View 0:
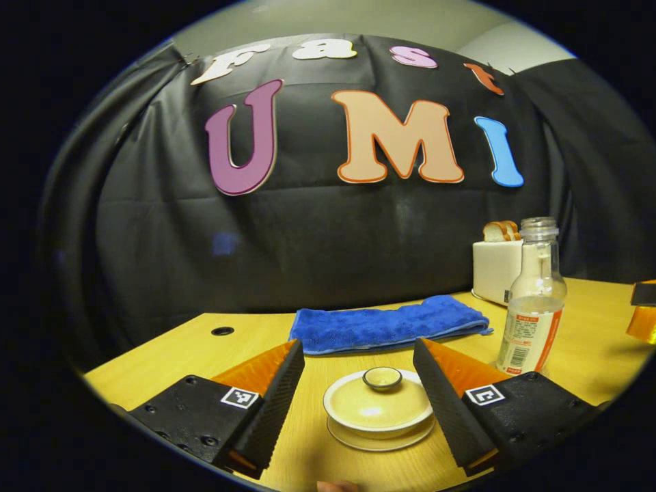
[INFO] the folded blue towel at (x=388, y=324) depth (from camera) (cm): 31.2
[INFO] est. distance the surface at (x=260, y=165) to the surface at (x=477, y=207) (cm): 55.0
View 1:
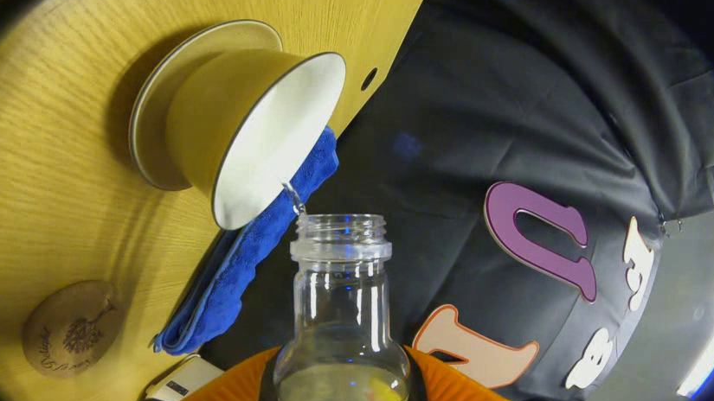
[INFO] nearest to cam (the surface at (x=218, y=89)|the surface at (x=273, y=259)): surface at (x=218, y=89)
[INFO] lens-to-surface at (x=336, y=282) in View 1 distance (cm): 10.1
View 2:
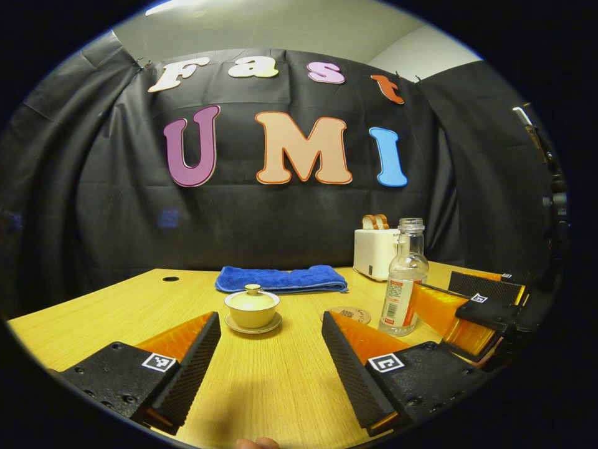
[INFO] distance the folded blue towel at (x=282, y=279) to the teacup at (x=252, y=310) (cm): 21.5
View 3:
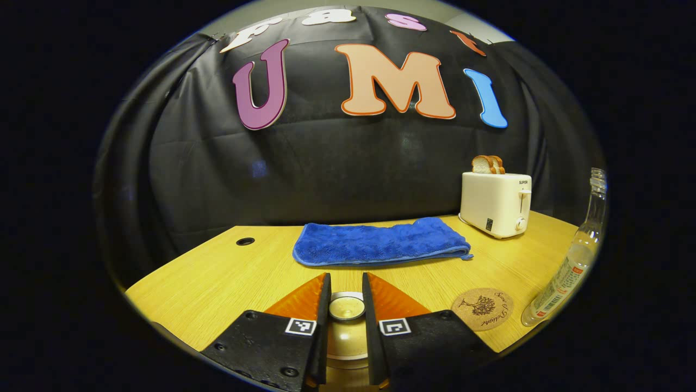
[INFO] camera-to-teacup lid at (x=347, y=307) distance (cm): 10.7
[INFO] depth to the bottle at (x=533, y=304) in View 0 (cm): 11.6
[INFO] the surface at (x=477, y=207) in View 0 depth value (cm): 47.6
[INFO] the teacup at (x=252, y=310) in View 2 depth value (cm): 24.7
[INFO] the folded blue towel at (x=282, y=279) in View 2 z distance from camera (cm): 46.0
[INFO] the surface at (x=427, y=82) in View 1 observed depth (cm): 64.1
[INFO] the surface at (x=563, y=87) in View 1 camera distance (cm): 60.6
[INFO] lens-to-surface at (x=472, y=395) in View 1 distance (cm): 7.5
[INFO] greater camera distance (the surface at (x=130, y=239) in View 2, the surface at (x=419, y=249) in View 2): surface at (x=130, y=239) in View 2
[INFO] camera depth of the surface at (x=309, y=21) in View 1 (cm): 21.2
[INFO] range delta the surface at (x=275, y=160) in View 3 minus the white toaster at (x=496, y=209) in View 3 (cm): 17.9
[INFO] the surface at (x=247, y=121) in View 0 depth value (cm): 44.4
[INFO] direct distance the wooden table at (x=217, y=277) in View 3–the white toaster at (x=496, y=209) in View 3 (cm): 57.3
